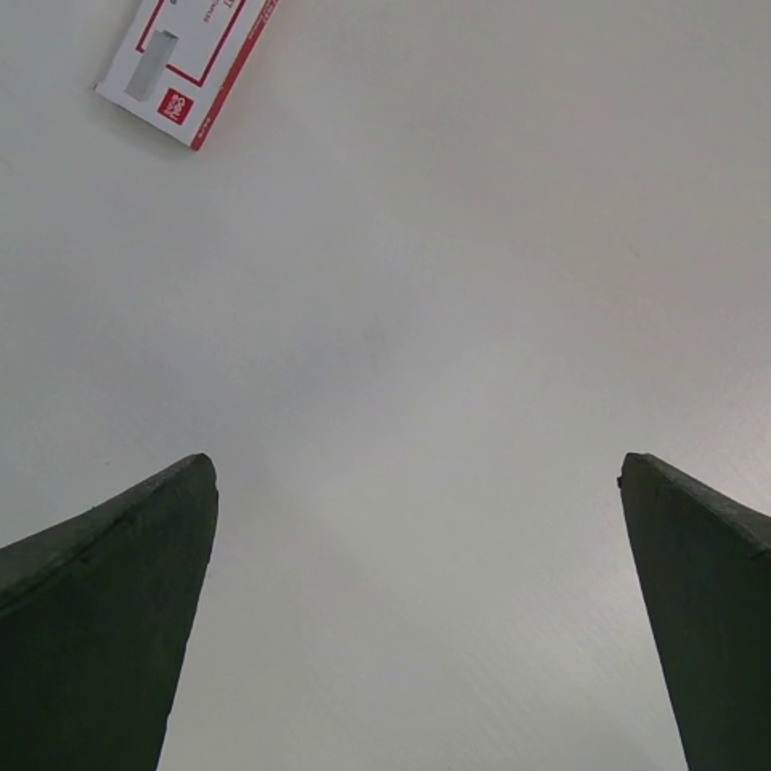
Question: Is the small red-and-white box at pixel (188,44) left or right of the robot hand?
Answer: Left.

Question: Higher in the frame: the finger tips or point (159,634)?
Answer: The finger tips.

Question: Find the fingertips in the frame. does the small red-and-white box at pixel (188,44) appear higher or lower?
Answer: Higher.

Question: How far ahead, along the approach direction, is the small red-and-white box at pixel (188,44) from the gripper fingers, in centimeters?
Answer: 17 cm.

